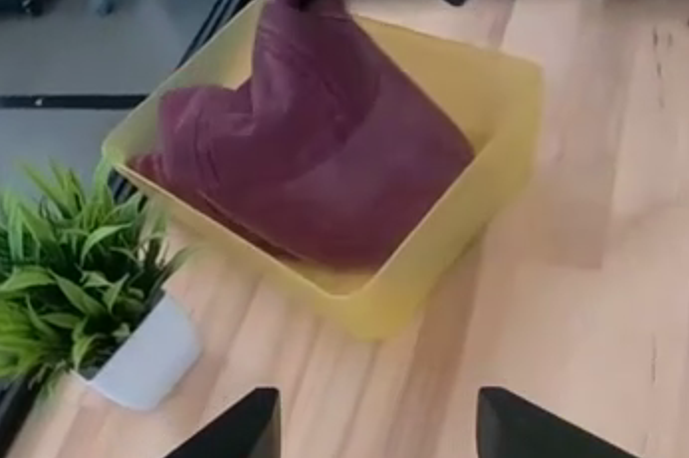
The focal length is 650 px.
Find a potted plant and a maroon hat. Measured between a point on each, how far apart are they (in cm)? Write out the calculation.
Potted plant: at (90, 293), depth ≈ 32.0 cm
Maroon hat: at (309, 134), depth ≈ 36.5 cm
Difference across the image ≈ 14.1 cm
Depth difference = 36.5 - 32.0 = 4.5 cm
Total distance = sqrt(difference across the image^2 + depth difference^2) = sqrt(14.1^2 + 4.5^2) = 14.8 cm
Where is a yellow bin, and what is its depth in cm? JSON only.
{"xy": [449, 243], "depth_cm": 37.9}
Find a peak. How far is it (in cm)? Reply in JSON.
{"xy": [303, 24], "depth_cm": 36.9}
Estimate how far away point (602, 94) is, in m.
0.432
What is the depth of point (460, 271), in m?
0.392
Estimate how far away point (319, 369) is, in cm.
38.7
